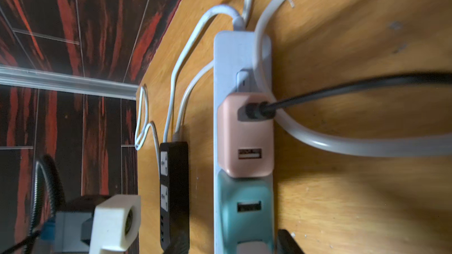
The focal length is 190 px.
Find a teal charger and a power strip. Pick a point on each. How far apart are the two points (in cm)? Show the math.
Teal charger: at (245, 223), depth ~ 11.1 cm
Power strip: at (233, 43), depth ~ 13.2 cm
Offset in the image plane ~ 10.8 cm
Depth offset = 13.2 - 11.1 = 2.1 cm
Total distance = sqrt(offset in the image plane**2 + depth offset**2) = sqrt(10.8**2 + 2.1**2) = 11.0 cm
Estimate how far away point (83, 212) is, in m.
0.125
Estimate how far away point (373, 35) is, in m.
0.100
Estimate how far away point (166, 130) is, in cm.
36.2
